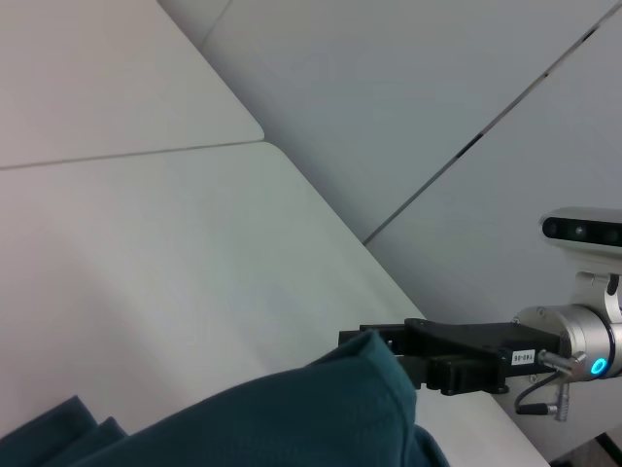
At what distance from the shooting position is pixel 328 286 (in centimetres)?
68.2

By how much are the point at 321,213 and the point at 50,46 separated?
1.222ft

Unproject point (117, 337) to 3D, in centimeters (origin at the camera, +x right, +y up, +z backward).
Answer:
(-14.1, -7.5, -44.7)

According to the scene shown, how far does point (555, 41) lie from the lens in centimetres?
67.5

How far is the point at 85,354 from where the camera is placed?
16.55 inches

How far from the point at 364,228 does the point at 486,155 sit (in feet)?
0.633

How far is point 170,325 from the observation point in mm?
488

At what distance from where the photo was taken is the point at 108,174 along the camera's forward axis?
0.565 metres

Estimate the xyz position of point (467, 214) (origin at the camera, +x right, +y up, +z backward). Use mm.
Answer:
(211, 30, -765)

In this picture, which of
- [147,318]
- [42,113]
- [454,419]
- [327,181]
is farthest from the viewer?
[327,181]

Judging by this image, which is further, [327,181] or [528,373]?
[327,181]

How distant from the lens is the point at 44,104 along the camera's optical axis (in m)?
0.572

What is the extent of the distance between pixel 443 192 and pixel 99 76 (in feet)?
1.445

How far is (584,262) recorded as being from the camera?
0.464m

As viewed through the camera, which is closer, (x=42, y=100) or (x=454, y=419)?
(x=42, y=100)

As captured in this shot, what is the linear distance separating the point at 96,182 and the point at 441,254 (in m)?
0.454

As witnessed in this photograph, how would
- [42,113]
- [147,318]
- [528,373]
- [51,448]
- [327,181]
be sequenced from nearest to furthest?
[51,448]
[528,373]
[147,318]
[42,113]
[327,181]

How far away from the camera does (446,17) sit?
723 mm

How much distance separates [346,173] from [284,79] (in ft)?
0.533

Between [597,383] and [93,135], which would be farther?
[597,383]

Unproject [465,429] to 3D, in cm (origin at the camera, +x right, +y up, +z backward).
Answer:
(18.0, -21.5, -66.8)

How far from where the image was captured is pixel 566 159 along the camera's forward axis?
0.698 metres

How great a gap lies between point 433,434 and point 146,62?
0.559 meters
